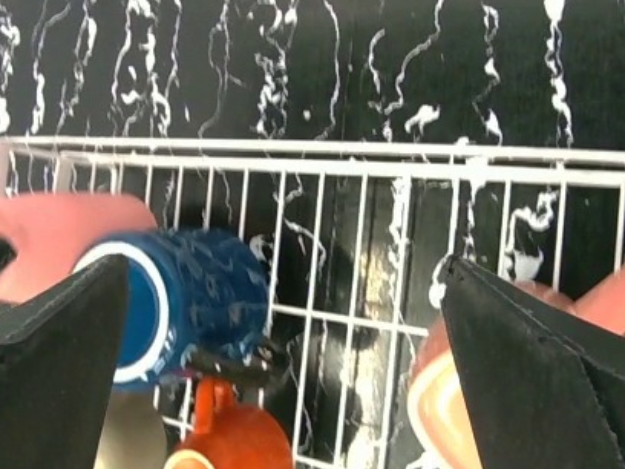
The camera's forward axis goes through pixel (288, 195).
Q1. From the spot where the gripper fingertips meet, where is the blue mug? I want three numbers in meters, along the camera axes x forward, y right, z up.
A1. (0.161, -0.044, -0.027)

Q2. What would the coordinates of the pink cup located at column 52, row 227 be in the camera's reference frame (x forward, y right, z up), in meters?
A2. (0.335, -0.132, -0.018)

